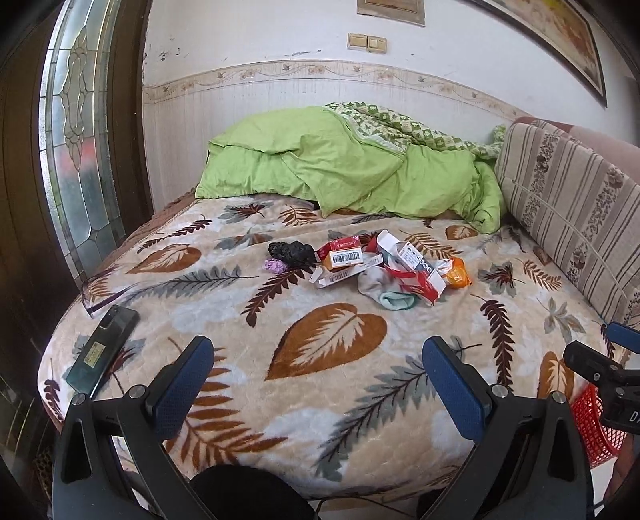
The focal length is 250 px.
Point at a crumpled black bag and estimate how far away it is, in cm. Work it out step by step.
Location: (291, 253)
Opposite edges: (268, 251), (316, 258)
Size in the image = sqrt((316 - 268)^2 + (258 - 251)^2) = 49 px
Real size: about 8.7 cm
Depth = focal length * real size / size in the image = 250 * 8.7 / 49 = 44.4 cm
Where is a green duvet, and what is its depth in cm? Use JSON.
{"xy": [352, 168], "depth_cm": 69.0}
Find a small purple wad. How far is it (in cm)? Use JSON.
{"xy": [273, 265], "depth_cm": 42.4}
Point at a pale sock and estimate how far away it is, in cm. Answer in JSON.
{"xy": [382, 294], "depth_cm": 36.7}
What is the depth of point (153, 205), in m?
1.00
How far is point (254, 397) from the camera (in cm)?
22.8
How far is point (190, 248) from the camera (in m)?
0.47
